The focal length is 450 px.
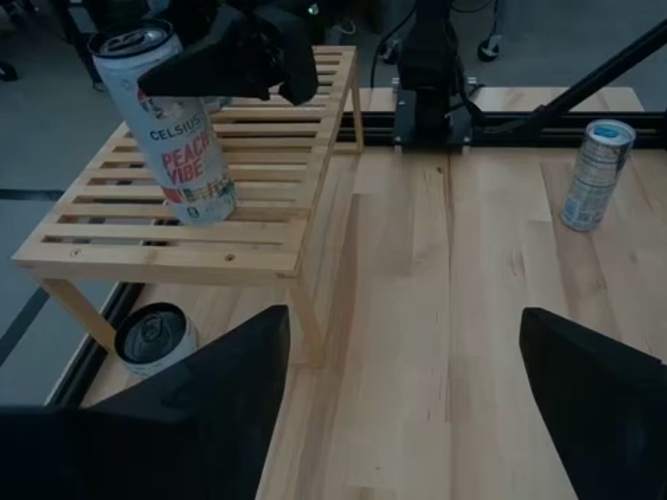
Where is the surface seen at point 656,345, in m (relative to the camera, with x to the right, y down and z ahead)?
(0.344, 0.101, 0.444)

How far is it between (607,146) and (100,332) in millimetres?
591

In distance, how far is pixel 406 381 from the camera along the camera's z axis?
460 millimetres

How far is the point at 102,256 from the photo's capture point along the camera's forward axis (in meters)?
0.399

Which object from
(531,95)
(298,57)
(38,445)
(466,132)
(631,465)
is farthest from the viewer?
(531,95)

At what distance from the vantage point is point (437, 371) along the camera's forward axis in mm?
462

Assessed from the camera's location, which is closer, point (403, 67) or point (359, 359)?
point (359, 359)

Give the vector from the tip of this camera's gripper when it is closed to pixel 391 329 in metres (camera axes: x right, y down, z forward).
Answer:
(0.046, 0.070, 0.396)

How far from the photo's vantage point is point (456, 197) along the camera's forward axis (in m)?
0.634

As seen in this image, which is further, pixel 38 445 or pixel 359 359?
pixel 359 359

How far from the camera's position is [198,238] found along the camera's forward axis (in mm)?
397

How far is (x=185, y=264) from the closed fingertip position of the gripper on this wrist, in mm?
306

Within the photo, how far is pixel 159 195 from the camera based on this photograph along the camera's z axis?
1.459 feet

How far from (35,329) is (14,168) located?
117.0 centimetres

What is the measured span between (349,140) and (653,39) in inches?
17.49

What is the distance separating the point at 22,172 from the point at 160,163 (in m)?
2.536

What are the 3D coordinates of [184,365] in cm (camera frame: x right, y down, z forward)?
(-2.4, 1.9, 7.5)

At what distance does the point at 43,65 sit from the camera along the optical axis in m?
3.321

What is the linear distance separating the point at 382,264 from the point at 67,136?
8.681ft

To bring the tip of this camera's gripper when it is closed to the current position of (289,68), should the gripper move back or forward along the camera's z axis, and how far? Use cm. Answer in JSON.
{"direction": "forward", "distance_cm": 19.1}

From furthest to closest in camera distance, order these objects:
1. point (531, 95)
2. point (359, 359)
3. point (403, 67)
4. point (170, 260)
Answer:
point (531, 95) > point (403, 67) > point (359, 359) > point (170, 260)

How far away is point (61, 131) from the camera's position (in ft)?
8.808

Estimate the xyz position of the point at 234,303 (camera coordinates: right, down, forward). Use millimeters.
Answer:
(-119, 65, 561)

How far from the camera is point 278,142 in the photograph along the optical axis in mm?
480

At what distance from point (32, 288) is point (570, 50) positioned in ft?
10.100

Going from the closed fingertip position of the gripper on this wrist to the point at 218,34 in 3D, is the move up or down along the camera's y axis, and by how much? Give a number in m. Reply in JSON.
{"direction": "up", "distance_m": 0.160}

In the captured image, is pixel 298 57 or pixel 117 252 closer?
pixel 298 57
